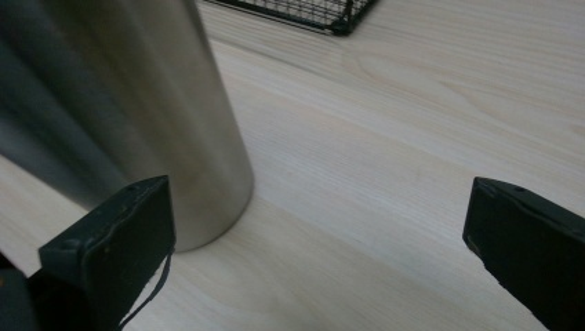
how far away is the spot at pixel <240, 116> from the canister wall near <130, 112>
Answer in meters. The spot at pixel <240, 116> lies at a distance from the canister wall near <130, 112> of about 0.135 m.
Which is farther away in this picture, the spot at pixel <498, 139> or the spot at pixel <135, 206>? Comparing the spot at pixel <135, 206> and the spot at pixel <498, 139>, the more distant object is the spot at pixel <498, 139>.
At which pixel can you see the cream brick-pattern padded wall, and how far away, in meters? I can't spot any cream brick-pattern padded wall.
